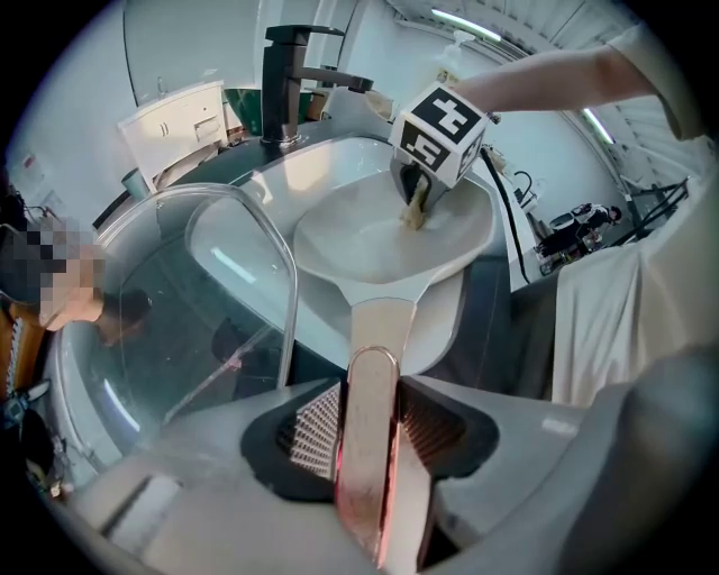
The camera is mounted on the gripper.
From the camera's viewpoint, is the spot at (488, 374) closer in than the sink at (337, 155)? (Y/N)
Y.
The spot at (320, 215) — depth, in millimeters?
About 299 mm.
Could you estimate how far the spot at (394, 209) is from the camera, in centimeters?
Roughly 31.4 cm.
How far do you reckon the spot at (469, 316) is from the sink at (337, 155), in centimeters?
~36.2 cm
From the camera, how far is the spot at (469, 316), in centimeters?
Close to 16.8 cm.
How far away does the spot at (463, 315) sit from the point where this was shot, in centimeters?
About 16.8 cm.
